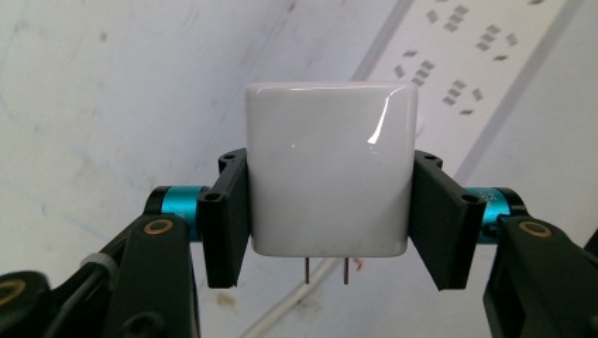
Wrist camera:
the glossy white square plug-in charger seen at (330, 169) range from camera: 9.1 cm.
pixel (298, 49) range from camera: 23.6 cm.
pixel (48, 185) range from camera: 24.6 cm.
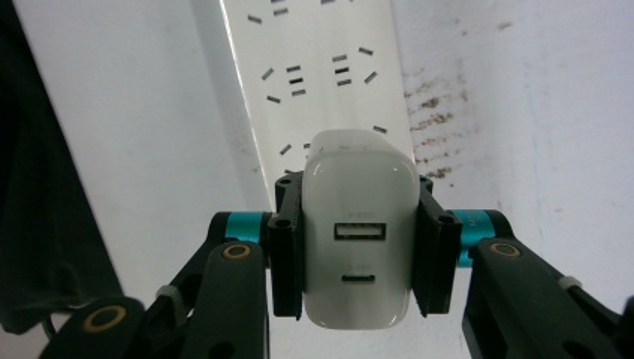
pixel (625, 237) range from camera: 21.9 cm.
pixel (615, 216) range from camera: 21.6 cm.
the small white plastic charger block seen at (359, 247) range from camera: 8.8 cm.
